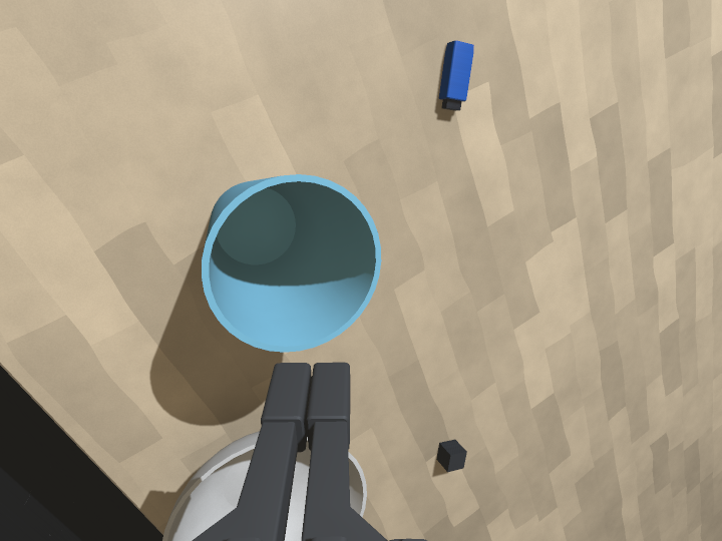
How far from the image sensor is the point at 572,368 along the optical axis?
1.545 ft

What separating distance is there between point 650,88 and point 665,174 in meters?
0.094

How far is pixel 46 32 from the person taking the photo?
0.219 metres

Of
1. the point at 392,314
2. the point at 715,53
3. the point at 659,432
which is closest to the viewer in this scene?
the point at 392,314

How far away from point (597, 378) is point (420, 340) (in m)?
0.260

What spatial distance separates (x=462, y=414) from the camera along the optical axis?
0.421 meters

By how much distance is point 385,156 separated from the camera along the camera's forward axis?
313 millimetres

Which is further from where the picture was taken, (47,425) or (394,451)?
(47,425)

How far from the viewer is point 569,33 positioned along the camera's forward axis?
13.67 inches

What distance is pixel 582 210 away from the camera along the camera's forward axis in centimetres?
40.9

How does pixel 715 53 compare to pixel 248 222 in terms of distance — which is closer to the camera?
pixel 248 222

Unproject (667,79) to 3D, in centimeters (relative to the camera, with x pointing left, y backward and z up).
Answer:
(-29.0, -40.7, 18.1)

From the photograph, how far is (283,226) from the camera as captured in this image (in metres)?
0.292

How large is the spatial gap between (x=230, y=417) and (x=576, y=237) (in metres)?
0.351

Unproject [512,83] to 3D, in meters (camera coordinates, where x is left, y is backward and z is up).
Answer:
(-0.120, -0.339, 0.148)

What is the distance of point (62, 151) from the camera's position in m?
0.235

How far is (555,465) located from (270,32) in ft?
1.752
